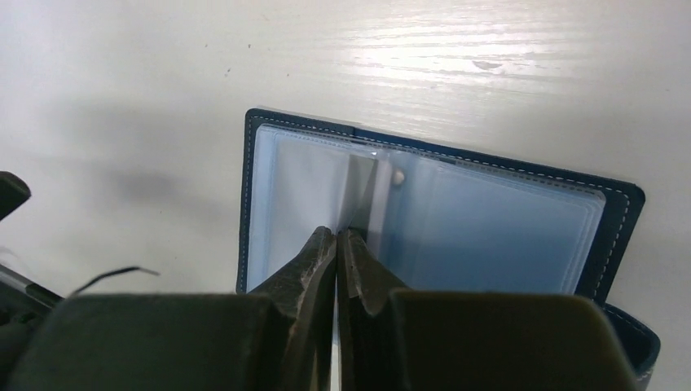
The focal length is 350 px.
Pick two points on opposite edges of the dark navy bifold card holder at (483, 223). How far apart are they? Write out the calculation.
Real size ≈ 16.3 cm
Opposite edges: (242, 196), (613, 278)
Apparent size = √((613 − 242)² + (278 − 196)²) = 380 px
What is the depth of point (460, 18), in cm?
12.7
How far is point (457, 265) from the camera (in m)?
0.138
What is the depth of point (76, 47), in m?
0.228
